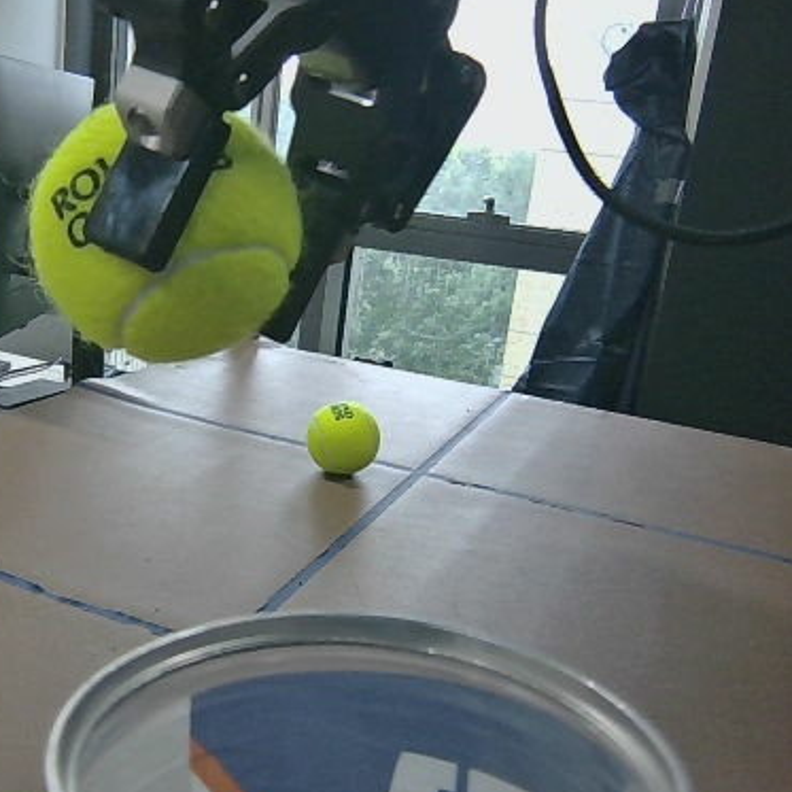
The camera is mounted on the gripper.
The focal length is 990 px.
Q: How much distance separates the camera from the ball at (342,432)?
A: Roughly 0.879 metres.
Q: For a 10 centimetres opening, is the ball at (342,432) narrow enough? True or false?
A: true
